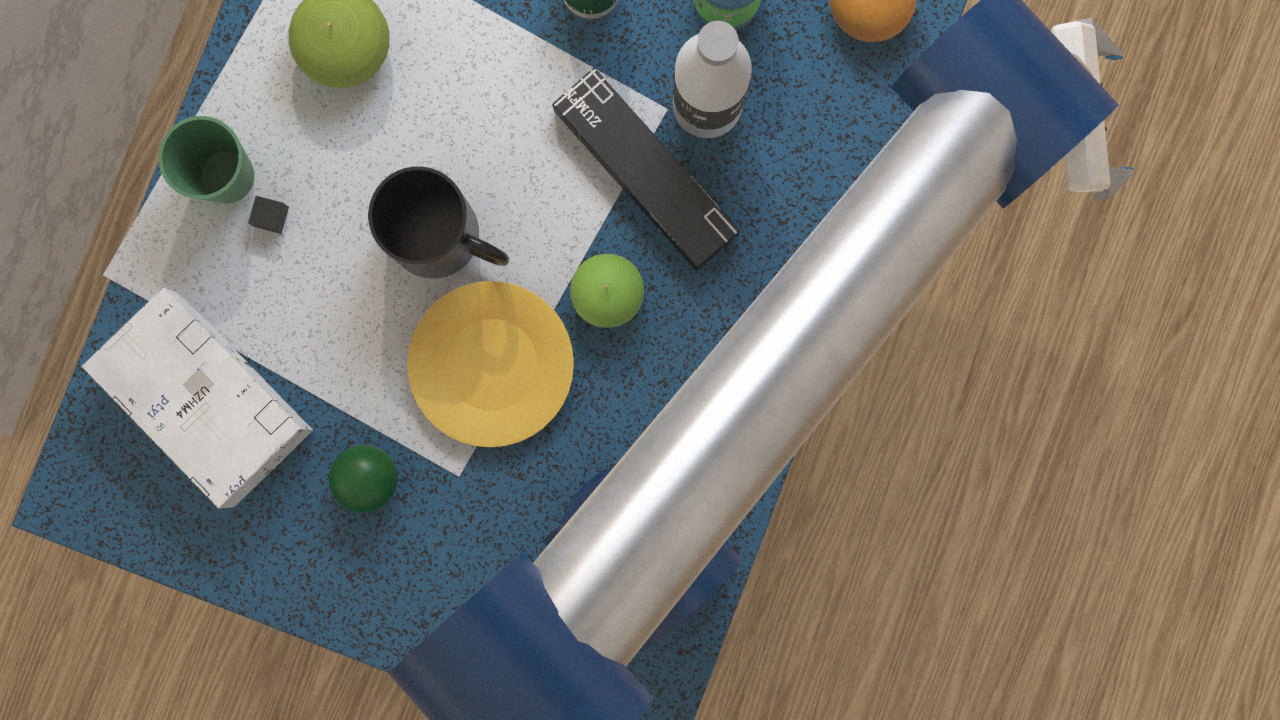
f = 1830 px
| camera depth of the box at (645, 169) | 1.53 metres |
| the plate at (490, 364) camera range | 1.55 metres |
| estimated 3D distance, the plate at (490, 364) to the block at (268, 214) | 0.23 metres |
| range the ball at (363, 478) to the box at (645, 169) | 0.35 metres |
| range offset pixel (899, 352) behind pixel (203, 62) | 0.74 metres |
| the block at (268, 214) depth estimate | 1.54 metres |
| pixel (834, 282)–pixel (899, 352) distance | 1.16 metres |
